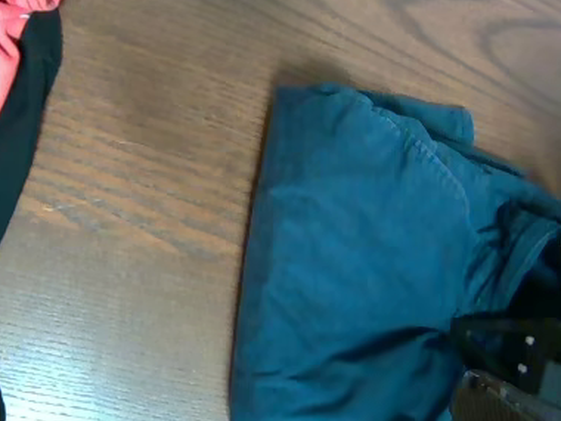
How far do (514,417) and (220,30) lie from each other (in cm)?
35.1

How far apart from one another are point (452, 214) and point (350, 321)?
12.2 centimetres

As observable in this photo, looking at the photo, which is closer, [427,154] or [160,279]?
[160,279]

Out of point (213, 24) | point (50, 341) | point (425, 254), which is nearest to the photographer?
point (50, 341)

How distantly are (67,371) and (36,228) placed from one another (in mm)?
102

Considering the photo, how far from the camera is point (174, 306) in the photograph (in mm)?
344

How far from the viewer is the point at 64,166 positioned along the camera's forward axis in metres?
0.33

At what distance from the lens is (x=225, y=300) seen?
357mm

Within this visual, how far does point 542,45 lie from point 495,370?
30.4 cm

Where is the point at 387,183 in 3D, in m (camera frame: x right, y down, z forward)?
(0.083, -0.021, 0.391)

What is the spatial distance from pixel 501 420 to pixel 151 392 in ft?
0.98

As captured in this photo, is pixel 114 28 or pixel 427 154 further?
pixel 427 154

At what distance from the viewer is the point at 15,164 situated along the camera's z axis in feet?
1.02

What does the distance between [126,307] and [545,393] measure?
28.7 cm

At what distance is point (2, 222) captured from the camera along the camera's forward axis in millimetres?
306

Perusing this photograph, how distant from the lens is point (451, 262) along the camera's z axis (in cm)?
41.0

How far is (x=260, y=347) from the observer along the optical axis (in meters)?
0.35

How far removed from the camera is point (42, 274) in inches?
12.41

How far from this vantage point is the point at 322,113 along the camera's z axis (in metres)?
0.38

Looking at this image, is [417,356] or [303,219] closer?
[303,219]

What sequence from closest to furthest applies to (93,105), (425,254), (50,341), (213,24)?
(50,341) → (93,105) → (213,24) → (425,254)

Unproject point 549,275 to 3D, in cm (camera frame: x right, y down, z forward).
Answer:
(21.6, 5.3, 40.7)

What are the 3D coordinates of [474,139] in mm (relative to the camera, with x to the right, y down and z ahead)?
(169, -62, 443)
